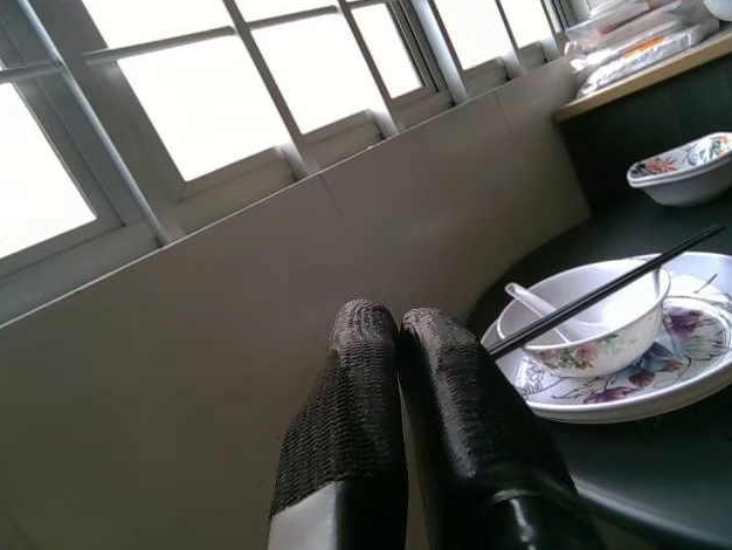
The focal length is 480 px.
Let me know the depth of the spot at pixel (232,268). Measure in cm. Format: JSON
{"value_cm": 43.4}
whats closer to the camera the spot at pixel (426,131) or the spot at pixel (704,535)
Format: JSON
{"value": "spot at pixel (704,535)"}
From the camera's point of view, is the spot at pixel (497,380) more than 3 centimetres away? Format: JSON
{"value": true}
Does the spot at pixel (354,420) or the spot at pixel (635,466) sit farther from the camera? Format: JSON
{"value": "spot at pixel (635,466)"}
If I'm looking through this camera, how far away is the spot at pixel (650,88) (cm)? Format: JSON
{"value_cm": 73.7}
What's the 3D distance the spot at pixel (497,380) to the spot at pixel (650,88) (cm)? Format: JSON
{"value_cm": 85.3}
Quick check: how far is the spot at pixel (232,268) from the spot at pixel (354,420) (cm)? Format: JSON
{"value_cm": 39.2}
